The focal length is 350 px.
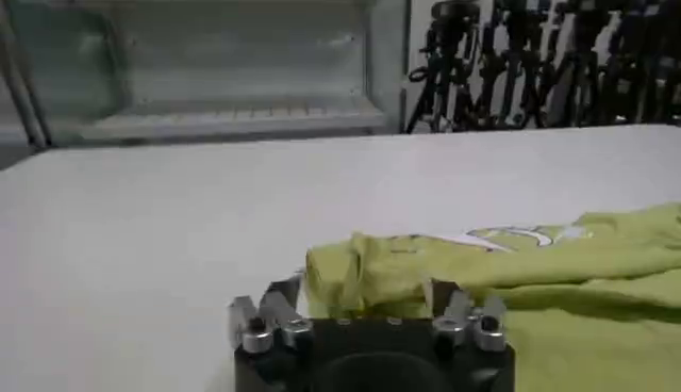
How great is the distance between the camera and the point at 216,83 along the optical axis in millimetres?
1322

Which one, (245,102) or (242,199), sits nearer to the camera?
(242,199)

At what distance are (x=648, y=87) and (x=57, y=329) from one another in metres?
1.773

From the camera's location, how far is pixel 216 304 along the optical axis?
257mm

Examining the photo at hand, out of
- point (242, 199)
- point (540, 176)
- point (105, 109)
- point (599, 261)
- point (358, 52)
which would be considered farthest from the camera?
point (358, 52)

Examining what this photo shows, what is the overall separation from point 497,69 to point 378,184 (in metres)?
0.983

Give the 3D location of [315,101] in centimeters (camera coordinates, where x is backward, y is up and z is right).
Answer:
(-126.7, 35.6, -9.4)

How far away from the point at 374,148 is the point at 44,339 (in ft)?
1.544

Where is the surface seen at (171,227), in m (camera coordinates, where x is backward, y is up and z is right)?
(-0.357, -0.027, -0.173)

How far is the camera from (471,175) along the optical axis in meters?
0.481

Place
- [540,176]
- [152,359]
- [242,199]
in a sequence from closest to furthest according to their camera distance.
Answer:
[152,359]
[242,199]
[540,176]

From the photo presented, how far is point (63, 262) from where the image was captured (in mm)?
302

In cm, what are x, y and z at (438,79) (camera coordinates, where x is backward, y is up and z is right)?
(-123.5, 42.6, 34.3)

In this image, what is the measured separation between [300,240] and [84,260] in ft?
0.622

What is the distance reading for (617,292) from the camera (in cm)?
23.2

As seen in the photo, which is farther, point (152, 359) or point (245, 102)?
point (245, 102)

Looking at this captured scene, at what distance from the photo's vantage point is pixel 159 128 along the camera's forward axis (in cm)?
100.4

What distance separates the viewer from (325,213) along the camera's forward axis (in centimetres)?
38.4

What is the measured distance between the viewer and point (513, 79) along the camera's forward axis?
128.7 centimetres

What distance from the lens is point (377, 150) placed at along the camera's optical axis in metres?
0.576

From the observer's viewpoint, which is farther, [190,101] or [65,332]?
[190,101]

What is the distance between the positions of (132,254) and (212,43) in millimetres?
1167

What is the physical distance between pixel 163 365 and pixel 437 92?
1229 millimetres
